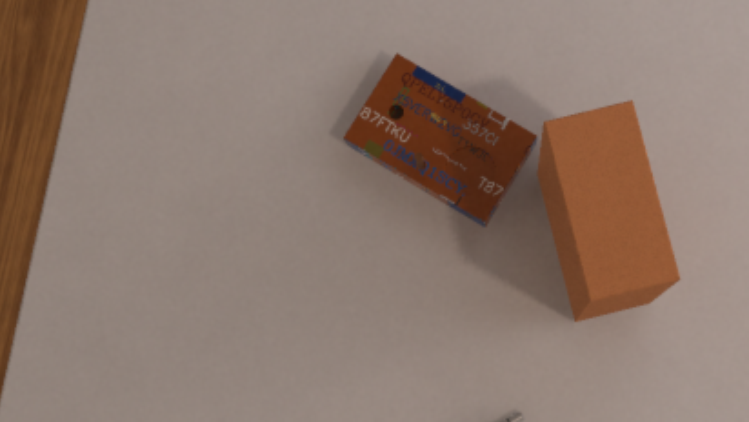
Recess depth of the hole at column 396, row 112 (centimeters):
1.4 cm
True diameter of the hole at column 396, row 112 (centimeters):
1.0 cm
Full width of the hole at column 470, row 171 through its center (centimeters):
3.2 cm
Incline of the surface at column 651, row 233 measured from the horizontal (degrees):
0 degrees
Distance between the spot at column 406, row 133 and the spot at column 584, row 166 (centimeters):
17.7 cm
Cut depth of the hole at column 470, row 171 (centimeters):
0.4 cm
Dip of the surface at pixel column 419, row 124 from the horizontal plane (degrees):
0 degrees
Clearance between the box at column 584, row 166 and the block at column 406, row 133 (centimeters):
1.1 cm
